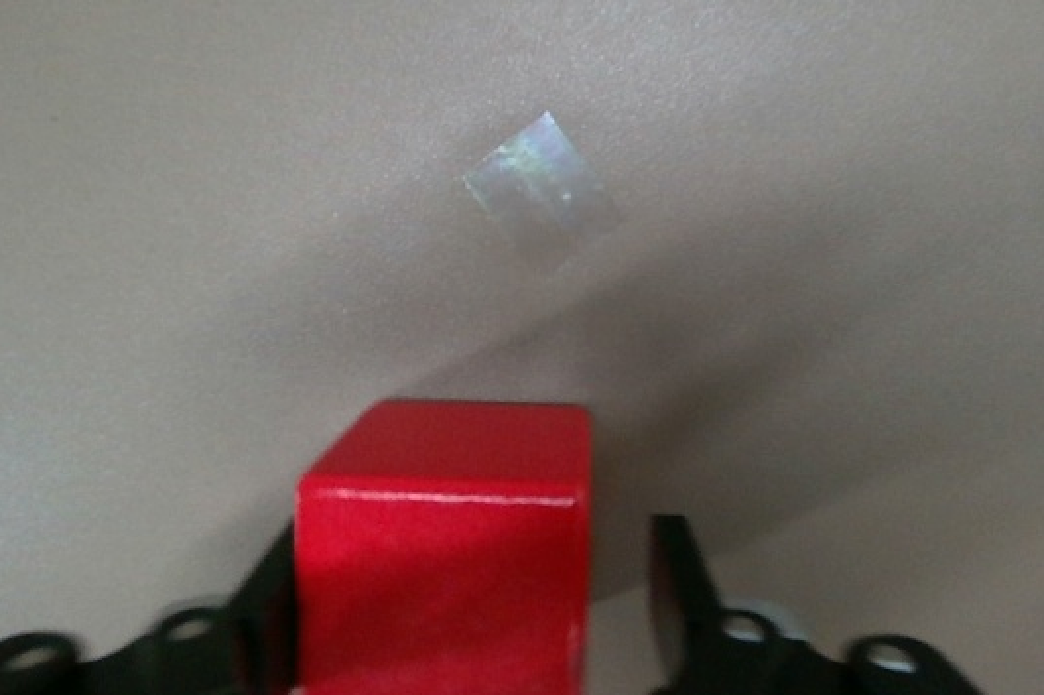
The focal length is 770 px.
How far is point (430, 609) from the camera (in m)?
0.125
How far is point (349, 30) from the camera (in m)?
0.160
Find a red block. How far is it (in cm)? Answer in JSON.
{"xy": [442, 518], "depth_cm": 12.4}
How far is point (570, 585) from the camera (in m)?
0.124
